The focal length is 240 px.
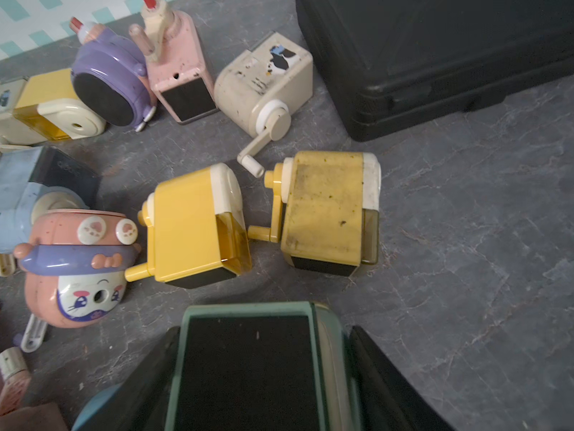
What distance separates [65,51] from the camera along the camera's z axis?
365 millimetres

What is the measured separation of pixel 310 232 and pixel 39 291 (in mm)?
187

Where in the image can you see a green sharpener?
[247,365]

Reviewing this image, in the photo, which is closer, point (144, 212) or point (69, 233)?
point (69, 233)

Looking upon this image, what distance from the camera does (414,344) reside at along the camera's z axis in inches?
6.87

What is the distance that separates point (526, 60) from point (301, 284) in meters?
0.229

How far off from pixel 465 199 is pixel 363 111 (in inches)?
4.18

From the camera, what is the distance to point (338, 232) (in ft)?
0.517

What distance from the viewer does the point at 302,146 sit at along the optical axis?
0.242 meters

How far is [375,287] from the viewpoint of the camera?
19.0 centimetres

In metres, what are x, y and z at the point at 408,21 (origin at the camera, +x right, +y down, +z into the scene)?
(0.095, -0.143, 0.195)

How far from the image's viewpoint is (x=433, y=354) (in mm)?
171

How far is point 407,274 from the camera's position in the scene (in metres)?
0.190

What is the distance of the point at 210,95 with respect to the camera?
0.243m

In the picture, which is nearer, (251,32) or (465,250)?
(465,250)

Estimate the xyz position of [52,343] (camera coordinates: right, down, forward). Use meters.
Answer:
(-0.206, 0.105, 0.198)

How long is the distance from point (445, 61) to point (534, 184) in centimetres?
11.8

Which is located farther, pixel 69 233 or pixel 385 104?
pixel 385 104
